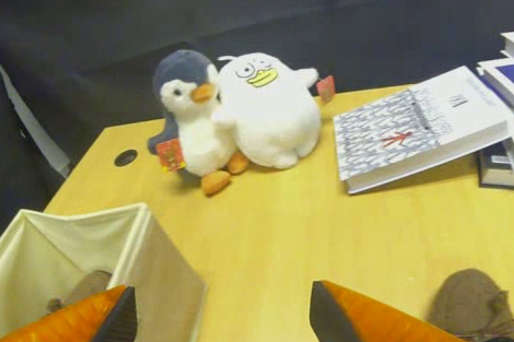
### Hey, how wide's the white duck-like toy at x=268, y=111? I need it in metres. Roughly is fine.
0.15 metres

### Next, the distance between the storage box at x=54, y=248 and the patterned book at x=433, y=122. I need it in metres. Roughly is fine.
0.53 metres

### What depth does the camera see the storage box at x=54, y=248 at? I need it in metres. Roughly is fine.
0.39 metres

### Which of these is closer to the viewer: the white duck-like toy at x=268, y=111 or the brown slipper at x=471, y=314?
the brown slipper

